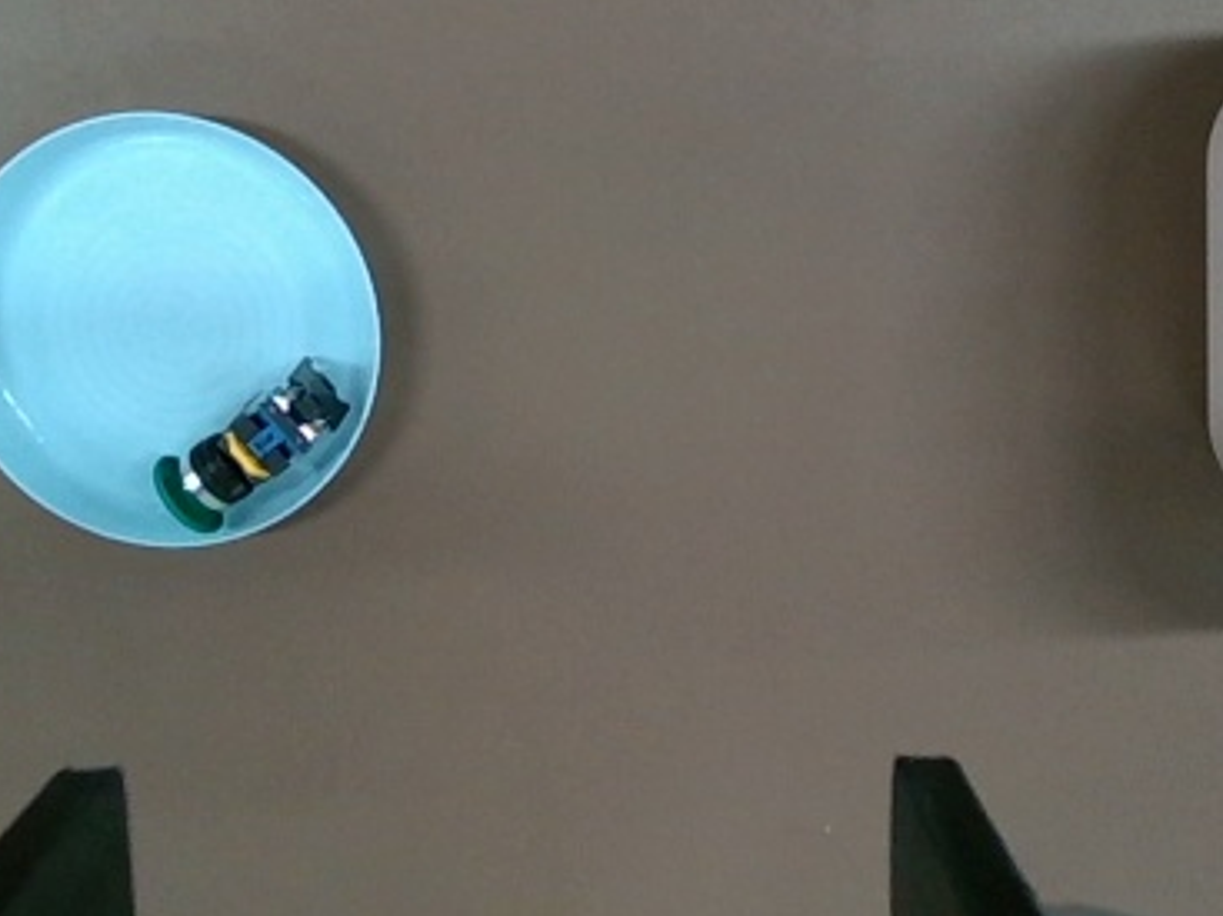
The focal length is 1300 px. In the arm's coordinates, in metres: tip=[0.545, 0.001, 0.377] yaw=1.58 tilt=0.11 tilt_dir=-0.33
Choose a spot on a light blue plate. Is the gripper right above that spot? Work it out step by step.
Light blue plate: at (148, 264)
Spot straight below the gripper: (607, 273)
Gap right in the picture ≈ -0.195 m
Gap up in the picture ≈ 0.008 m
Picture right, in the arm's axes = (cos(yaw), sin(yaw)) = (cos(1.58), sin(1.58)) = (-0.009, 1.000)
Picture up, in the arm's axes = (-sin(yaw), cos(yaw)) = (-1.000, -0.009)
Move = gap right × picture right + gap up × picture up = -0.195 × (-0.009, 1.000) + 0.008 × (-1.000, -0.009) = (-0.006, -0.195) m
Goal = tip + move = (0.545, 0.001) + (-0.006, -0.195) = (0.539, -0.194) m
Length of the move = √((-0.006)² + (-0.195)²) = 0.195 m
Lined up (within 0.02 m)? 0.195 ≥ 0.02, so no
